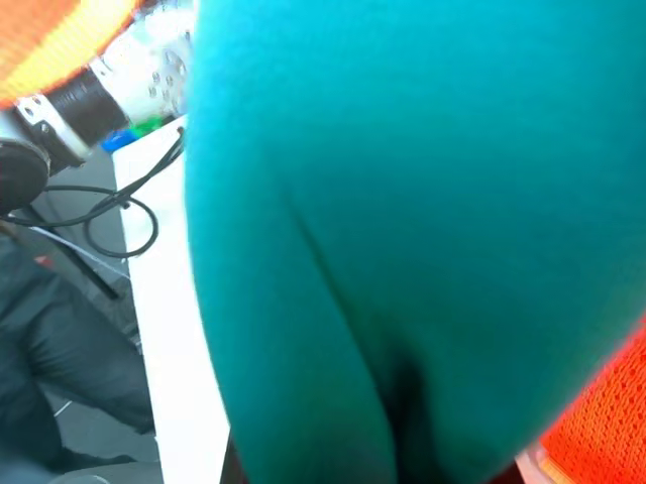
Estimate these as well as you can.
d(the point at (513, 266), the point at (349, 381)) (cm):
3.3
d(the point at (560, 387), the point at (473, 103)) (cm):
5.4
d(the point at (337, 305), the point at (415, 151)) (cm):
2.9
